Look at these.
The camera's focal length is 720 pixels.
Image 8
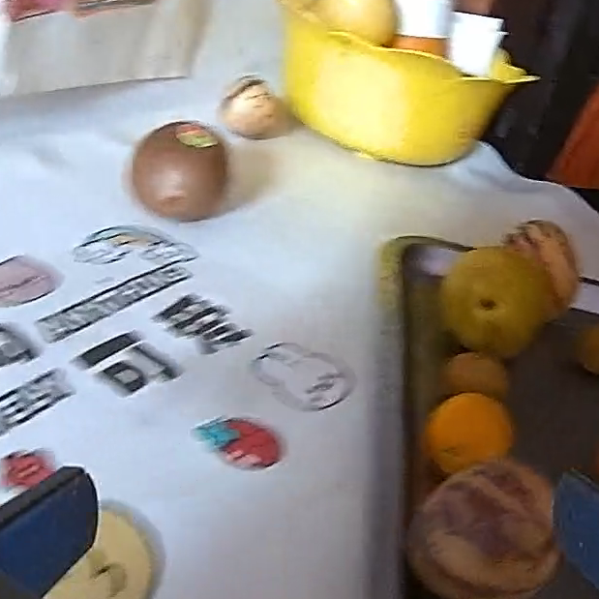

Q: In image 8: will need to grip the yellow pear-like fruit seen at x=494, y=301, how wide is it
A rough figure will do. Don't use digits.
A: Two inches
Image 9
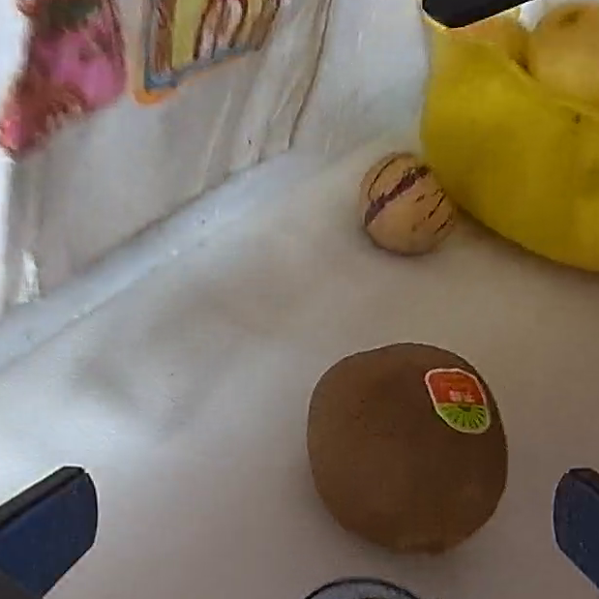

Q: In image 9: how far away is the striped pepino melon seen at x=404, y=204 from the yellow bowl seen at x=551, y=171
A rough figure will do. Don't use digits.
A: Three inches
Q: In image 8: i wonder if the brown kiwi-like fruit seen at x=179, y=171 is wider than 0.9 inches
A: Yep
